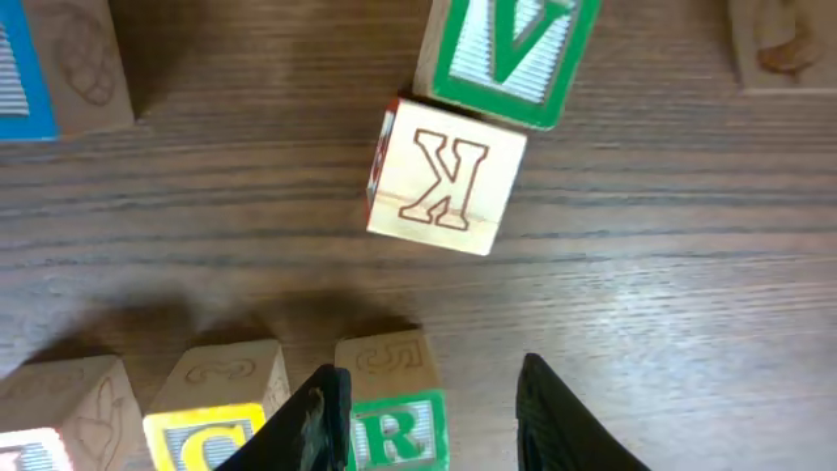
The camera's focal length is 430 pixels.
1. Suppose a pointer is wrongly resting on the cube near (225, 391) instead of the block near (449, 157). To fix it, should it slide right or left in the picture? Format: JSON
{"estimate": "right"}
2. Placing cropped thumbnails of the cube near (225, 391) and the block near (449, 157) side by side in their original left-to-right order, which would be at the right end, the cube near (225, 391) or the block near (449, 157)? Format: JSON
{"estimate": "the block"}
